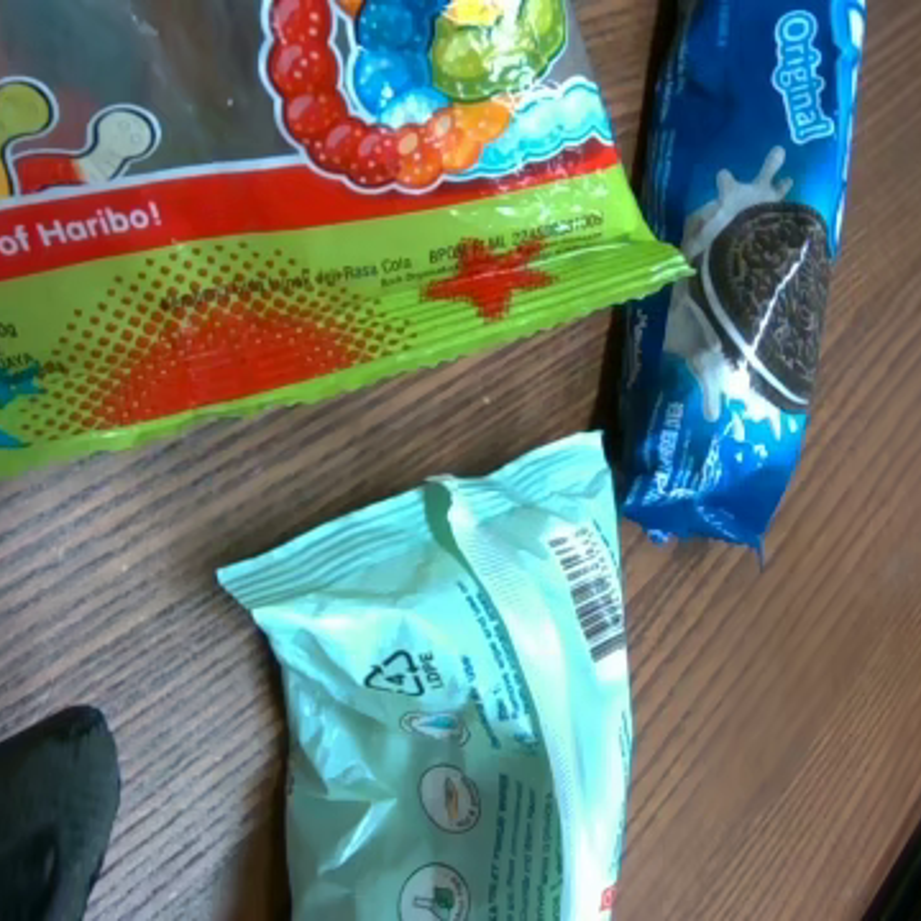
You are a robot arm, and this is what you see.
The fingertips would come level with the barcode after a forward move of 6.4cm.
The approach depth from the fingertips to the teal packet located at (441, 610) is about 3.6cm.
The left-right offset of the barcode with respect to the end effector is 0.7cm right.
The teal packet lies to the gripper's left.
